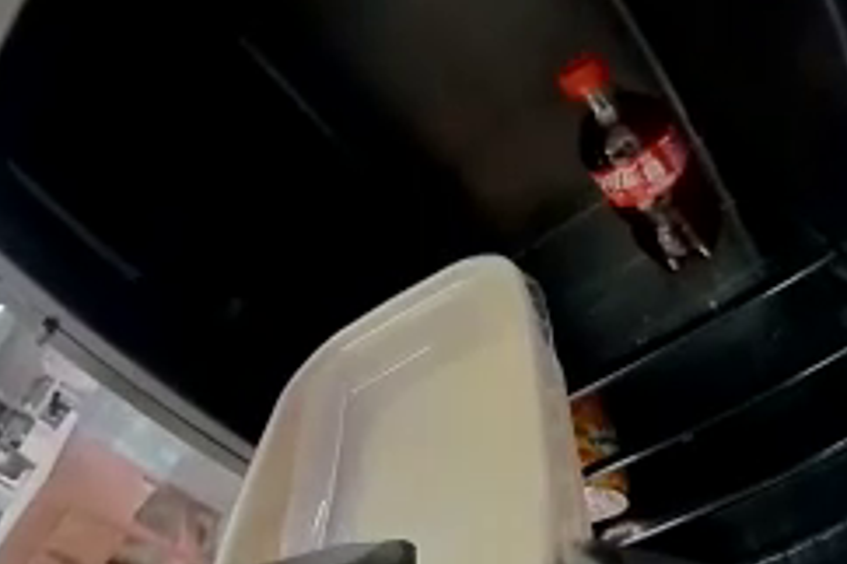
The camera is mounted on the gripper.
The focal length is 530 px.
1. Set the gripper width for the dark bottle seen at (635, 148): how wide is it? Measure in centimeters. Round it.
about 6 centimeters
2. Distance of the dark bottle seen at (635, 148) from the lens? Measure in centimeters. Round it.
about 32 centimeters
